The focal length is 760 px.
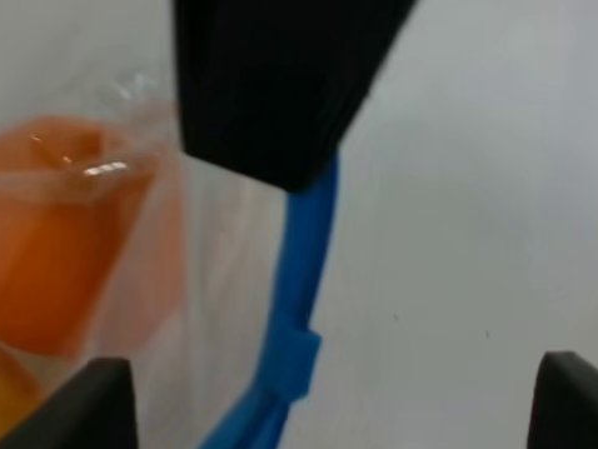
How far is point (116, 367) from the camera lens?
10.9 centimetres

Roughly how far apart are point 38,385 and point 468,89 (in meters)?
0.166

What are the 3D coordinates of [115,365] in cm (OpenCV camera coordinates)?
(-2.6, 2.0, 11.0)

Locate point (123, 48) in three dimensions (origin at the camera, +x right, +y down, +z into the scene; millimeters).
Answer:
(-61, -61, 265)

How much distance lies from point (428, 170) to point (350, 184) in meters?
0.025

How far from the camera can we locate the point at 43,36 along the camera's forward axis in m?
0.276

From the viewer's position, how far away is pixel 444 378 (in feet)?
0.725

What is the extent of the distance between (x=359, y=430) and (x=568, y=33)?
0.140 metres

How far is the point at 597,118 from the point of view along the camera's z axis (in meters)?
0.232

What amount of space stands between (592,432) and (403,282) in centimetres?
13.9

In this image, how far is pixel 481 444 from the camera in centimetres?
21.2

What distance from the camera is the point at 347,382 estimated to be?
23.0 centimetres

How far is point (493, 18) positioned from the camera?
0.251m

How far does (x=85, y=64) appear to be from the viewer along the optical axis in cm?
26.7

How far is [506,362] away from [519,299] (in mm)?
19

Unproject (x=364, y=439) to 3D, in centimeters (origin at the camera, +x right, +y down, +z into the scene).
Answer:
(1.9, 6.2, 22.2)

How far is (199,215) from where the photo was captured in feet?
0.822

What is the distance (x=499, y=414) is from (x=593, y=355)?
0.100 feet
